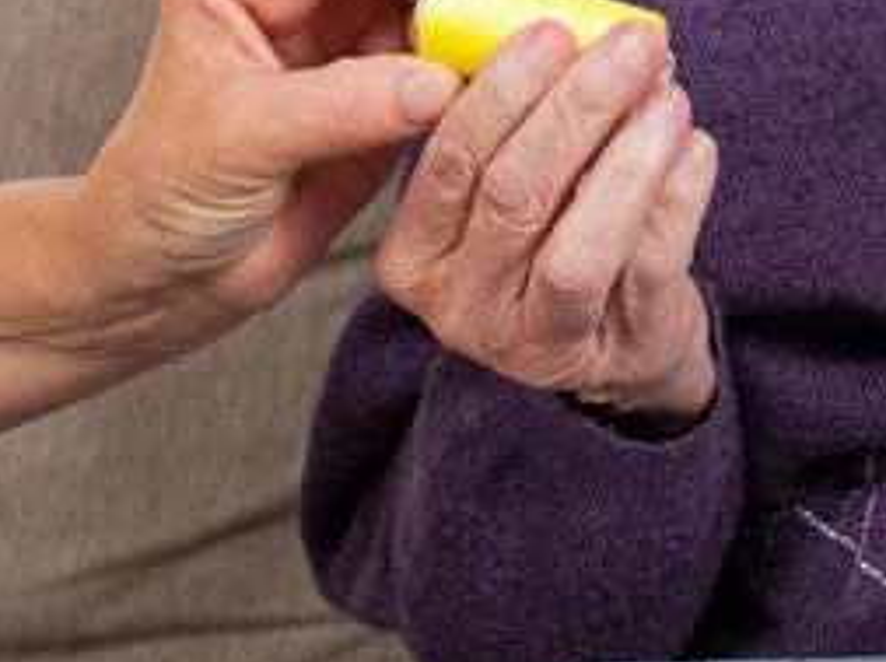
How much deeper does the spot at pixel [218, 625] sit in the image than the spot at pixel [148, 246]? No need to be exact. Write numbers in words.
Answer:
four hundred one millimetres
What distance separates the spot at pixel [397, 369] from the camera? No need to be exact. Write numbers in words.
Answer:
one thousand one hundred thirty millimetres
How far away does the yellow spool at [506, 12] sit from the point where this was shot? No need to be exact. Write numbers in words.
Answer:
nine hundred thirty-nine millimetres
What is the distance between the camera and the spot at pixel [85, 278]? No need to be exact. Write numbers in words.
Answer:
nine hundred ninety-four millimetres
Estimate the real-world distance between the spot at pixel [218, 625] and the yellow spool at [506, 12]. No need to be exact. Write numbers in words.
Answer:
four hundred ninety-nine millimetres
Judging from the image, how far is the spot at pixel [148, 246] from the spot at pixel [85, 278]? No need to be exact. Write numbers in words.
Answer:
twenty-nine millimetres
